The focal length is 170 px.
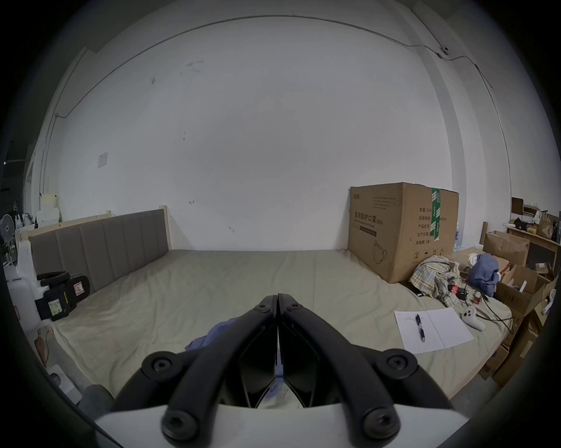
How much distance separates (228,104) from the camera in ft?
3.524

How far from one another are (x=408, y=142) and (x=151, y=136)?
2.337 m

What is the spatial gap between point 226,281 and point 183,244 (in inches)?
29.81

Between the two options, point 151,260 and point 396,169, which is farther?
point 396,169

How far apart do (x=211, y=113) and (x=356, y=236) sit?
148.6 centimetres

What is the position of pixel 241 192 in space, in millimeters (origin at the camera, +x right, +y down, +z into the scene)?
(-287, -237, 1199)

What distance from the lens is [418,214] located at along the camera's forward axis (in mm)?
618

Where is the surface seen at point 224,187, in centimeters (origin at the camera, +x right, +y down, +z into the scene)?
(-42.2, -27.6, 119.2)

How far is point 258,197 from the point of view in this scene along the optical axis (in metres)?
1.206

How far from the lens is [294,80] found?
1.028m

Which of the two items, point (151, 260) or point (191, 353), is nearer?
point (191, 353)

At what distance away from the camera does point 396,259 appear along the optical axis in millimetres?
661

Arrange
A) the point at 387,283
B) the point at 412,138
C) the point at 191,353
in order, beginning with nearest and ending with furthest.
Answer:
1. the point at 191,353
2. the point at 387,283
3. the point at 412,138

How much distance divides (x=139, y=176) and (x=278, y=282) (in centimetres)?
156.0

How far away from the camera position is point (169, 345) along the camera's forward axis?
325 millimetres

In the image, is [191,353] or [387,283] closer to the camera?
[191,353]

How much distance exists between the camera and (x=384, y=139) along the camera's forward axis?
1085 mm

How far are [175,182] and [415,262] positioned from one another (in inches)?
68.30

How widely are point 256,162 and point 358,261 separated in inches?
39.01

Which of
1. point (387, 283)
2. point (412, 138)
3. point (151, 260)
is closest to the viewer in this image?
point (387, 283)

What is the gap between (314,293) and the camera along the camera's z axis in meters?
0.651

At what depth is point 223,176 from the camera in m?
1.177

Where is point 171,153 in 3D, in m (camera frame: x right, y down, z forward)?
(-0.932, -0.603, 1.136)
